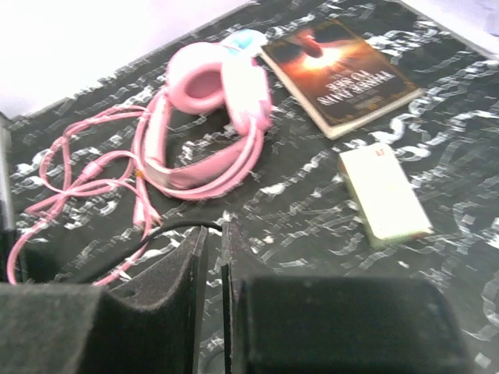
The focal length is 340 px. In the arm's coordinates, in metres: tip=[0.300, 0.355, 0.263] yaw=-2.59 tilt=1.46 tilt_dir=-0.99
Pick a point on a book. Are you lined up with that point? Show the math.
Book: at (348, 87)
Going straight down, the gripper lands at: (276, 333)
Offset right in the image ≈ 0.131 m
Offset up in the image ≈ 0.315 m
Image right, in the arm's axes = (cos(yaw), sin(yaw)) = (cos(-2.59), sin(-2.59)) = (-0.852, -0.524)
Image up, in the arm's axes = (-sin(yaw), cos(yaw)) = (0.524, -0.852)
Move = offset right × image right + offset up × image up = 0.131 × (-0.852, -0.524) + 0.315 × (0.524, -0.852) = (0.053, -0.337) m
Target = tip + move = (0.300, 0.355) + (0.053, -0.337) = (0.353, 0.018) m
Length of the move = √(0.053² + (-0.337)²) = 0.341 m
Lined up (within 0.02 m)? 0.341 ≥ 0.02, so no
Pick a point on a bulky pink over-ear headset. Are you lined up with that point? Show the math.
Bulky pink over-ear headset: at (199, 69)
Going straight down, the gripper lands at: (276, 333)
Offset right in the image ≈ -0.064 m
Offset up in the image ≈ 0.313 m
Image right, in the arm's axes = (cos(yaw), sin(yaw)) = (cos(-2.59), sin(-2.59)) = (-0.852, -0.524)
Image up, in the arm's axes = (-sin(yaw), cos(yaw)) = (0.524, -0.852)
Move = offset right × image right + offset up × image up = -0.064 × (-0.852, -0.524) + 0.313 × (0.524, -0.852) = (0.219, -0.233) m
Target = tip + move = (0.300, 0.355) + (0.219, -0.233) = (0.519, 0.122) m
Length of the move = √(0.219² + (-0.233)²) = 0.320 m
Lined up (within 0.02 m)? 0.320 ≥ 0.02, so no
